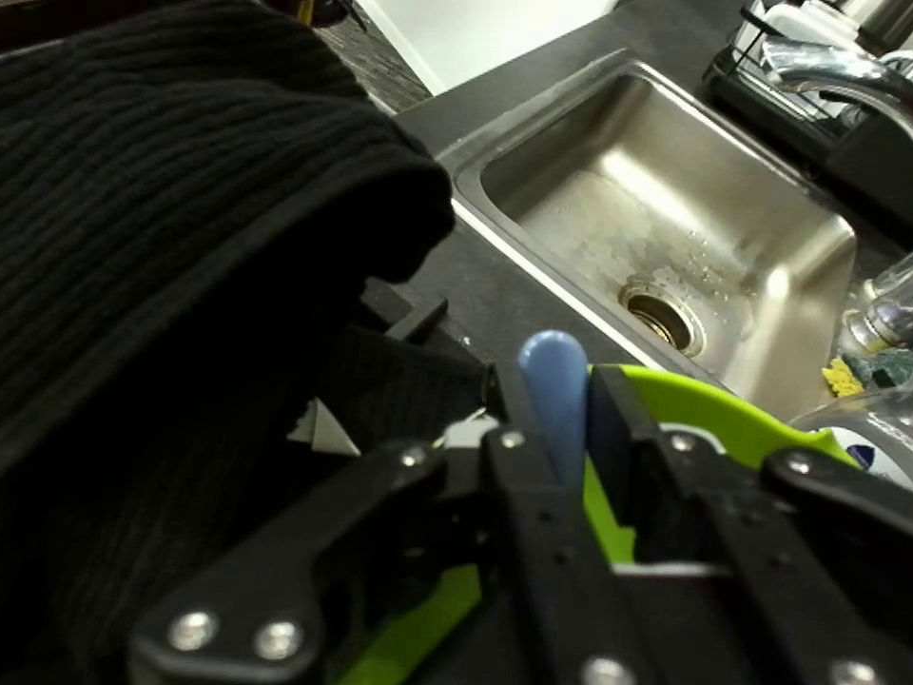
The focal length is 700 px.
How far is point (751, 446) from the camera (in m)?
0.24
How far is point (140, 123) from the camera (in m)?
0.18
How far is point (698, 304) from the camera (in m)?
0.88
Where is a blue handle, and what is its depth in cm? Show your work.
Location: (556, 385)
Edge pixels: (544, 330), (582, 483)
Size in pixels = √((582 - 544)² + (483 - 330)²) = 158 px
Actual size ≈ 3.6 cm
Distance = focal length · actual size / size in pixels = 700 · 3.6 / 158 = 15.9 cm
